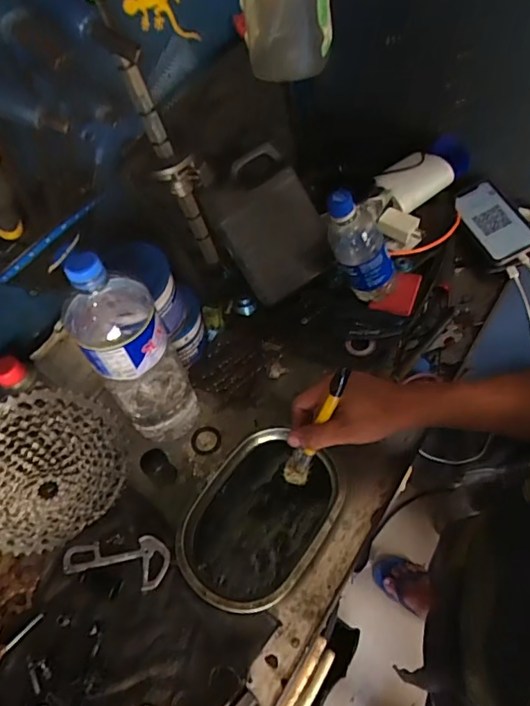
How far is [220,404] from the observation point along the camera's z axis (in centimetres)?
70.4

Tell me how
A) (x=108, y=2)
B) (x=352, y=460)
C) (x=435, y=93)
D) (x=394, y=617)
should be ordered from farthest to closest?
(x=394, y=617) > (x=435, y=93) > (x=352, y=460) > (x=108, y=2)

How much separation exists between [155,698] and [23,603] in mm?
188

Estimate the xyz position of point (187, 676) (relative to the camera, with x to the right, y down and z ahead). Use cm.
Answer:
(-8.0, 33.3, 51.7)

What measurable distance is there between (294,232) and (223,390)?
0.784 feet

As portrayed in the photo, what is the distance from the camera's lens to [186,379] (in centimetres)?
68.8

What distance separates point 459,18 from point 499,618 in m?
0.692

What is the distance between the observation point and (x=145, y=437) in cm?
66.5

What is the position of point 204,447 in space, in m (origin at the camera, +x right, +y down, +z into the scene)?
(-0.081, 0.127, 0.671)

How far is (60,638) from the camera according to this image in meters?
0.551

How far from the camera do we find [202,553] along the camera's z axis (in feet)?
1.926

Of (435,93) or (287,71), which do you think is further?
(435,93)

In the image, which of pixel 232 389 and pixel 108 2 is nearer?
pixel 108 2

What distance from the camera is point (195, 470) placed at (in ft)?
2.153

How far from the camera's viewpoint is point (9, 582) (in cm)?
58.9

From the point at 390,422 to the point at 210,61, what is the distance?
0.494 metres

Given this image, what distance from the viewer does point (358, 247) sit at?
0.623 m

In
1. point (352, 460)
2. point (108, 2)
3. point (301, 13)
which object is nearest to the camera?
point (301, 13)

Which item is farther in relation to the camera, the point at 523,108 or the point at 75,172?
the point at 523,108

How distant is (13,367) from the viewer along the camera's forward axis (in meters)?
0.551

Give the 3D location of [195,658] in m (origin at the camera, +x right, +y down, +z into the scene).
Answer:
(-0.072, 0.317, 0.520)

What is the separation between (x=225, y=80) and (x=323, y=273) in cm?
28.2

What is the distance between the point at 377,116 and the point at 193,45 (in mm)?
362
